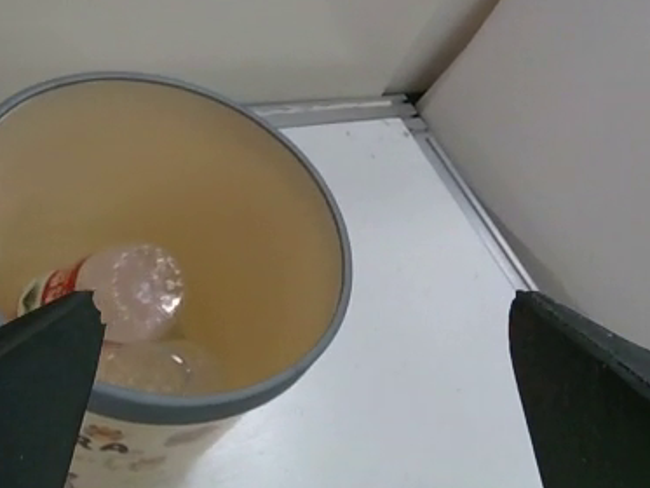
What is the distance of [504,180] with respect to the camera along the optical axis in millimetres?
966

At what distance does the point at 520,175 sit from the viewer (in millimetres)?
946

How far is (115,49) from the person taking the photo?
697 mm

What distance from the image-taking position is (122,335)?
15.50 inches

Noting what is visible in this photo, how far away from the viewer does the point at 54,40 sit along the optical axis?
2.131 ft

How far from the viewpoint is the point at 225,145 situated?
0.494 meters

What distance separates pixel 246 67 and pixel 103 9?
0.210 meters

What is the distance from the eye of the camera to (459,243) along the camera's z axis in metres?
0.887

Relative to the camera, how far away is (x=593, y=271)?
2.905 ft

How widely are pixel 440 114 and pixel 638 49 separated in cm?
30.6

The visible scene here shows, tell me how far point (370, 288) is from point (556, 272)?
0.994 feet

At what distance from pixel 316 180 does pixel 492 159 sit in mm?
566

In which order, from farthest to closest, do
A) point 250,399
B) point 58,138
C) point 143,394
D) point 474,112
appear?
point 474,112, point 58,138, point 250,399, point 143,394

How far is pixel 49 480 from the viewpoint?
0.407 ft

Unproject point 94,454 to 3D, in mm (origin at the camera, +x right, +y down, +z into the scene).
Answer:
(-138, 126, 411)

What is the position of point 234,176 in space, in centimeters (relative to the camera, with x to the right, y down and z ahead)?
(-6.7, -5.0, 50.7)

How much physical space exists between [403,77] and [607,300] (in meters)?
0.427

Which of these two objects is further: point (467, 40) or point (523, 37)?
point (467, 40)

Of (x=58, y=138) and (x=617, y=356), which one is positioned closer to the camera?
(x=617, y=356)

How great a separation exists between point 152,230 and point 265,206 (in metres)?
0.113

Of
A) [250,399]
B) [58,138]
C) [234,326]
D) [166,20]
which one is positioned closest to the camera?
[250,399]

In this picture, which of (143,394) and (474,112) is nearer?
(143,394)

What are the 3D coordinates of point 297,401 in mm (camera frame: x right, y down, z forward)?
(-26, 150, 654)
